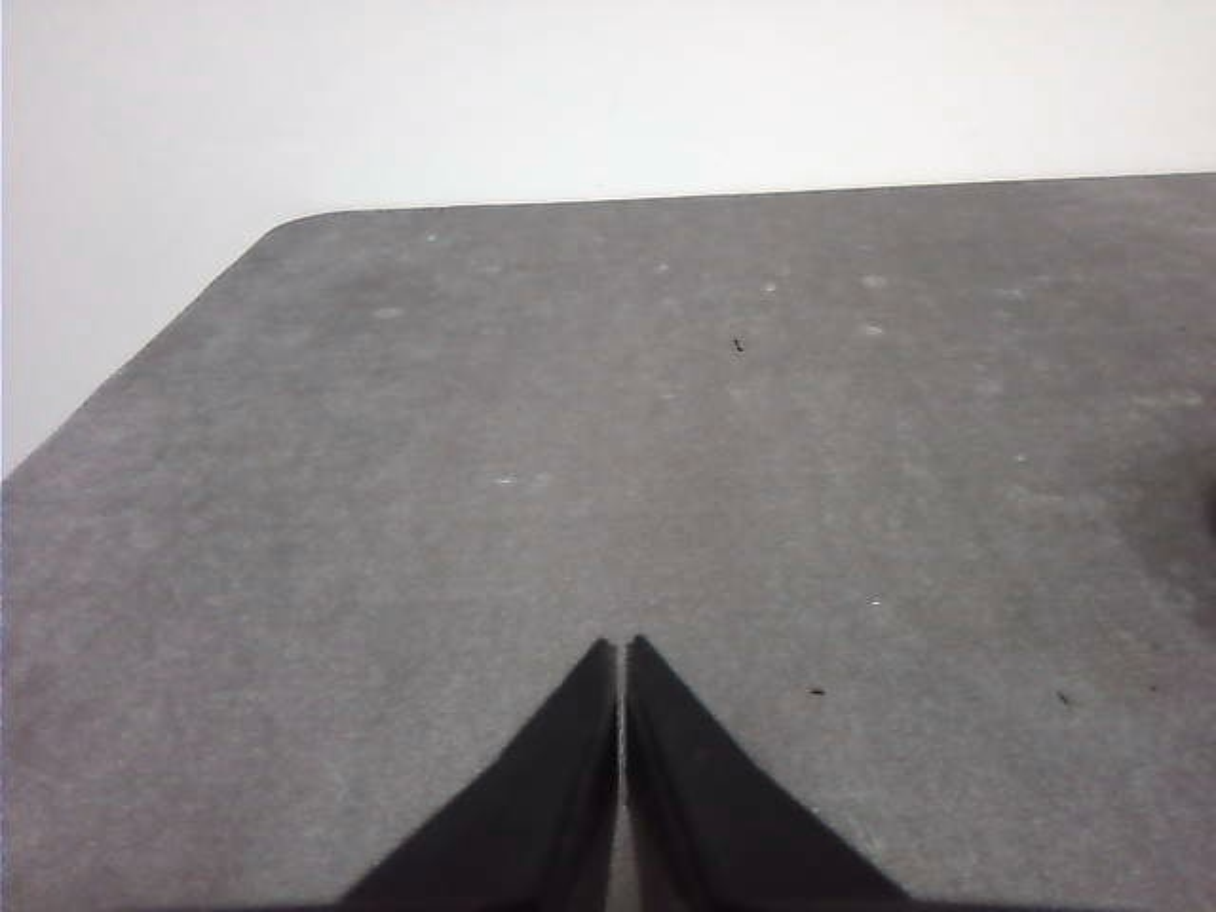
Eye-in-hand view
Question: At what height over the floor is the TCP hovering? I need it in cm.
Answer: 11.5 centimetres

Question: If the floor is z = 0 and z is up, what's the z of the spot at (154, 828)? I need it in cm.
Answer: 0.0 centimetres

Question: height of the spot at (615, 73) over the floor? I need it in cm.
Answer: 9.5 centimetres

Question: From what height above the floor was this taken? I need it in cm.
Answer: 20.7 centimetres

